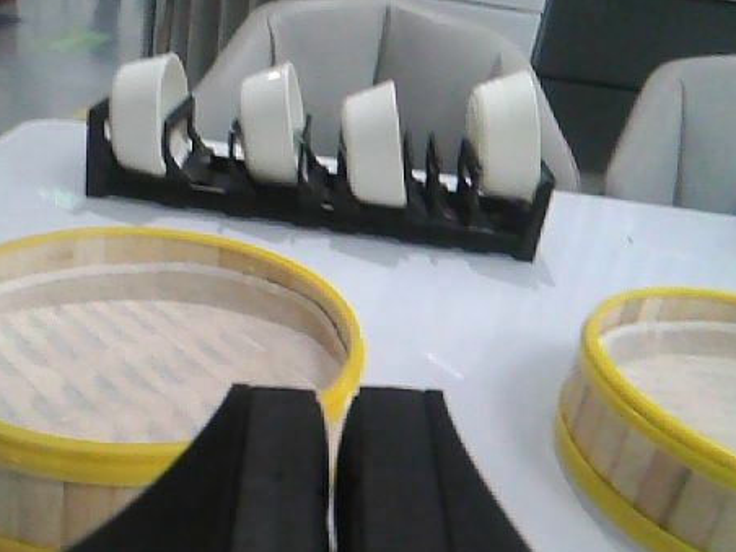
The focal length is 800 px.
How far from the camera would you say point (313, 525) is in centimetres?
8.4

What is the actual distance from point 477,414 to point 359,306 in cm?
13.8

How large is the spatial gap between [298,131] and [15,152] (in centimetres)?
27.7

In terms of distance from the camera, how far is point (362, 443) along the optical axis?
100 millimetres

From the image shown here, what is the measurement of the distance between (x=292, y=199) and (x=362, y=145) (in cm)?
8.0

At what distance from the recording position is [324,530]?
0.084 m

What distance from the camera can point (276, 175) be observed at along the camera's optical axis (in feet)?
2.293

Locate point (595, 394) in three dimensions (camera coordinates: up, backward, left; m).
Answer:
(-0.062, -0.423, -0.118)

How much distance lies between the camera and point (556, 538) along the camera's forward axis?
1.297 feet

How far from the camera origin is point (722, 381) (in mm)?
502

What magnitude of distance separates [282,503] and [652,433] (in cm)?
33.5

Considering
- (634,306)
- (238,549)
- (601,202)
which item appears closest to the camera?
(238,549)

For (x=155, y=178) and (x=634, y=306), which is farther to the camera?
(x=155, y=178)

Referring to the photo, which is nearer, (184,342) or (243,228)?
(184,342)

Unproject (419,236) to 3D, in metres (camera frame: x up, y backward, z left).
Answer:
(0.035, -0.705, -0.045)

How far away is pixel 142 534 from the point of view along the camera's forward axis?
77 millimetres

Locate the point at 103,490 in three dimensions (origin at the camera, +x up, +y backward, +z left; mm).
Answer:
(-84, -310, 103)

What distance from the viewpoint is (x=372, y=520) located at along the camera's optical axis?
84 mm

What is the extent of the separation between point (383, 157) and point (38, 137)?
0.381 m

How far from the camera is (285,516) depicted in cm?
8.5

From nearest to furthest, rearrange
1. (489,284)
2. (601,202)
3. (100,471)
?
(100,471)
(489,284)
(601,202)

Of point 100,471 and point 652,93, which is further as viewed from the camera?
point 652,93
